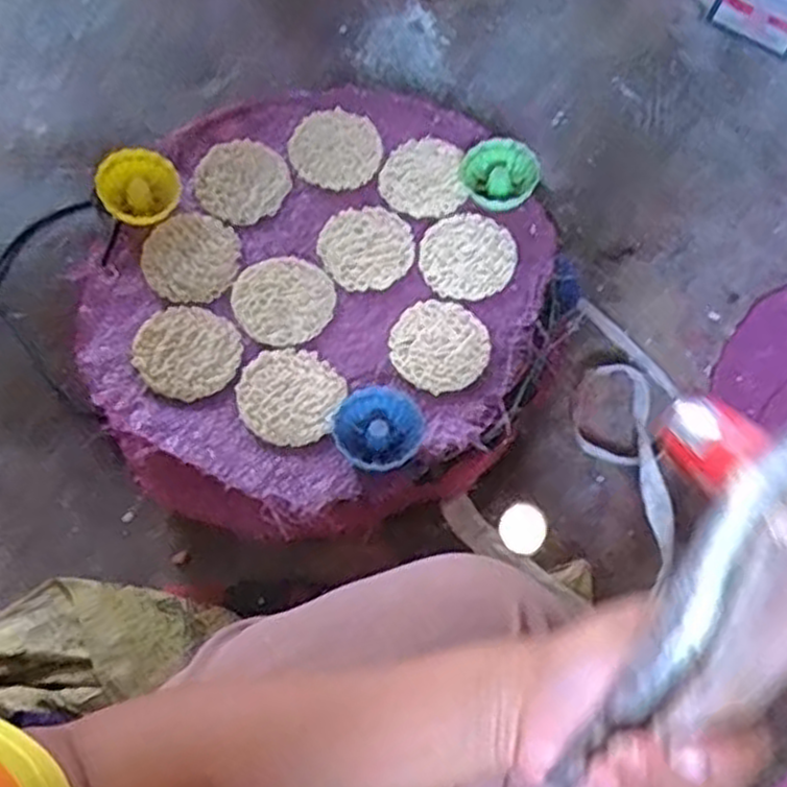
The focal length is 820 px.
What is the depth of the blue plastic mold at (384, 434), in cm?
58.6
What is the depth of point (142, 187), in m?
0.64
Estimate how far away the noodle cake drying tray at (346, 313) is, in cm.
67.2
